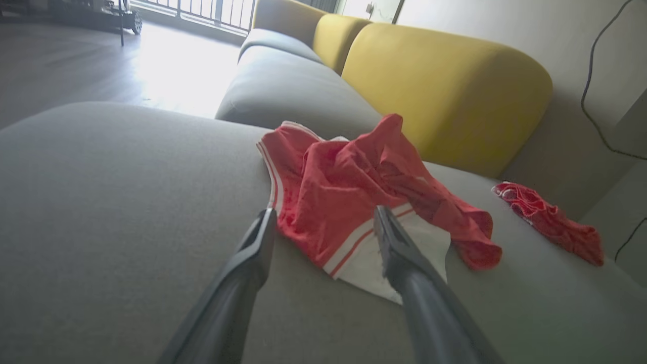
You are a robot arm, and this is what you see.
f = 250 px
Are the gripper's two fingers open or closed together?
The two fingers are open, with a gap between them.
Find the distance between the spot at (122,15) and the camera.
~179.1 centimeters
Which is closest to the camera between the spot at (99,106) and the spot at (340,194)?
the spot at (340,194)
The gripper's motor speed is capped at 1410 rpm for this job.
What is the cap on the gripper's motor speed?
1410 rpm
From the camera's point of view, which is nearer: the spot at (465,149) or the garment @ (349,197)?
the garment @ (349,197)
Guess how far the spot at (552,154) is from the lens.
~70.3 centimeters
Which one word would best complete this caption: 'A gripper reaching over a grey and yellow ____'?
Sofa
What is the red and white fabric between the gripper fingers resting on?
It is resting on the grey seat cushion.
